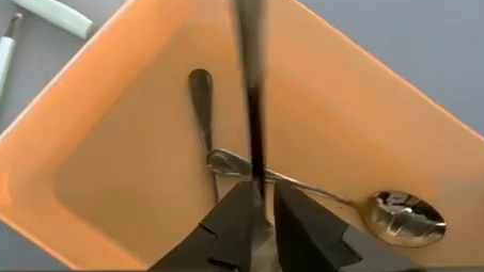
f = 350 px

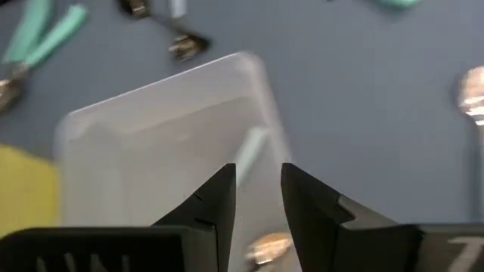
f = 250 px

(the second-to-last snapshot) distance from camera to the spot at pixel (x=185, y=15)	0.249 metres.
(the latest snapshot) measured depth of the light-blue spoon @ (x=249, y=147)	0.243 metres.
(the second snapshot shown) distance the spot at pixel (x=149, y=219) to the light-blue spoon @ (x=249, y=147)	0.124 metres.
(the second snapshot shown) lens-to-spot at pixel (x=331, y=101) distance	0.242 metres.
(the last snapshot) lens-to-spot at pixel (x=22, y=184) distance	0.240 metres.
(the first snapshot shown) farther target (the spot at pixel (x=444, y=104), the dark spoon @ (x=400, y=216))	The spot at pixel (x=444, y=104).
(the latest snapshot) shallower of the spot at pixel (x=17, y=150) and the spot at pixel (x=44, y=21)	The spot at pixel (x=17, y=150).
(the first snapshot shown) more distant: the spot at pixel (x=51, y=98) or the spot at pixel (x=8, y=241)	The spot at pixel (x=8, y=241).
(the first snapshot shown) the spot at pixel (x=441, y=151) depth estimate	0.235 metres.
